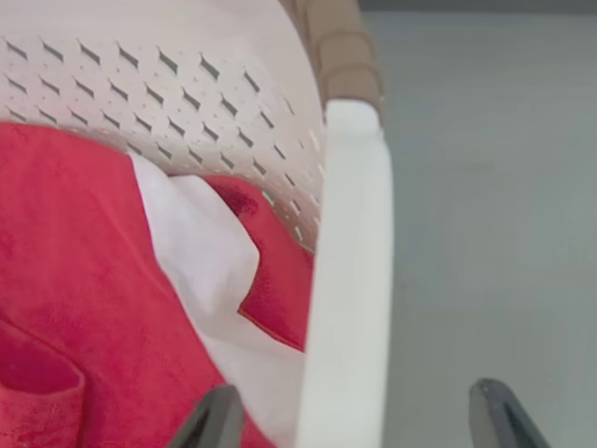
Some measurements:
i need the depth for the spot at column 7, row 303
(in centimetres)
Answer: Roughly 17.4 cm.
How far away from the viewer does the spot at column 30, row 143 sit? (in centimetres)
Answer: Roughly 18.9 cm.
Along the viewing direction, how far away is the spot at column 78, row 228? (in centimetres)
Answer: Roughly 17.7 cm.
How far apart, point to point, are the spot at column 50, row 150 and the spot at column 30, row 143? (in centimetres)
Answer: Roughly 0.7 cm.
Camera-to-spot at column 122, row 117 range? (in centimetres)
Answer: Roughly 18.5 cm.
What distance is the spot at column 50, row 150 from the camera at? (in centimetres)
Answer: Roughly 18.7 cm.
